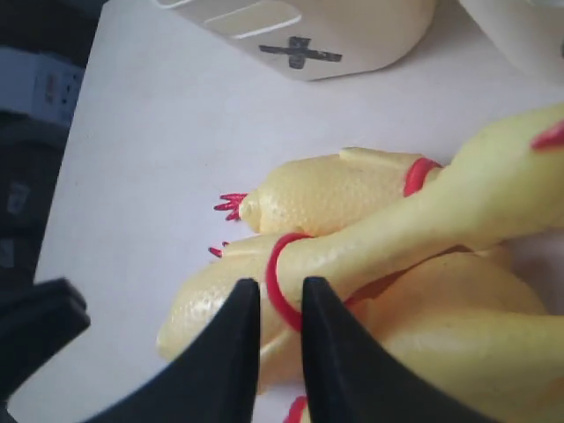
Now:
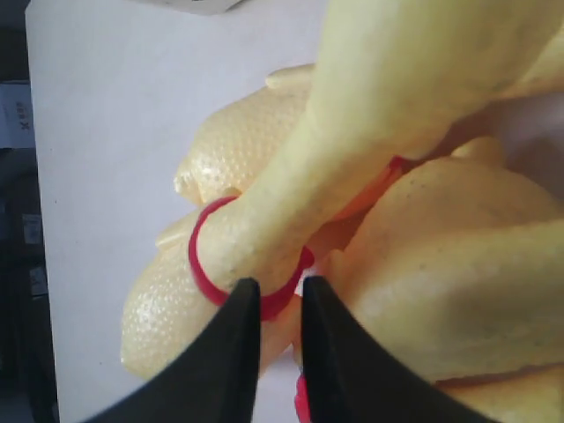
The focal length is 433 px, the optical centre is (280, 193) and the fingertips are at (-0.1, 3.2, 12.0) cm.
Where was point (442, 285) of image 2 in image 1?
[462, 342]
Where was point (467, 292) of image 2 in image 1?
[481, 351]
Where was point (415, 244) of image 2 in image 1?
[443, 308]
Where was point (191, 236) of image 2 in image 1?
[271, 255]
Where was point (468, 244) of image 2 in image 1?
[485, 317]
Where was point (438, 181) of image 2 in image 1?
[465, 269]
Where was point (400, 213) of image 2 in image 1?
[432, 284]
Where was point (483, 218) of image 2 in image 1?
[494, 303]
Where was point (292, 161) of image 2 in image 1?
[390, 226]
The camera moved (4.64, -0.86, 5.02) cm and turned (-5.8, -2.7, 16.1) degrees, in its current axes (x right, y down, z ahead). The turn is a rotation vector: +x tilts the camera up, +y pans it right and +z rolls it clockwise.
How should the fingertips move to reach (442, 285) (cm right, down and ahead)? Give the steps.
Same point in image 1: (462, 342)
Lens distortion: small
Corrected for the turn = (462, 342) rotated by (5.8, 2.7, -16.1) degrees = (510, 239)
Shift in x = 510 - 442 = 68 px
Pixels from centre = 510 - 280 = 230 px
Depth = (focal length × move right - pixels from centre × move ahead) / shift = (433 × 4.64 - 230 × 5.02) / 68 = (2009.12 - 1154.6) / 68 = 854.52 / 68 = 12.6 cm
Right of the camera = (x - centre x) × depth / focal length = (442 - 280) × 12.6 / 433 = 4.7 cm
Down from the camera = (y - centre y) × depth / focal length = (285 - 193) × 12.6 / 433 = 2.7 cm
From the fingertips = (right, down, depth) - fingertips = (4.7, 2.7, 12.6) - (-0.1, 3.2, 12.0) = (4.8, -0.5, 0.6) cm
Between the fingers? maybe
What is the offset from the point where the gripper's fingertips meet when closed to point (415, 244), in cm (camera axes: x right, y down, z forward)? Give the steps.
Same point in image 1: (443, 308)
Lens distortion: small
Corrected for the turn = (443, 308) rotated by (5.8, 2.7, -16.1) degrees = (483, 212)
Shift in x = 483 - 415 = 68 px
Pixels from centre = 483 - 280 = 203 px
Depth = (focal length × move right - pixels from centre × move ahead) / shift = (433 × 4.64 - 203 × 5.02) / 68 = (2009.12 - 1019.06) / 68 = 990.06 / 68 = 14.6 cm
Right of the camera = (x - centre x) × depth / focal length = (415 - 280) × 14.6 / 433 = 4.6 cm
Down from the camera = (y - centre y) × depth / focal length = (244 - 193) × 14.6 / 433 = 1.7 cm
From the fingertips = (right, down, depth) - fingertips = (4.6, 1.7, 14.6) - (-0.1, 3.2, 12.0) = (4.7, -1.5, 2.6) cm
Between the fingers? no
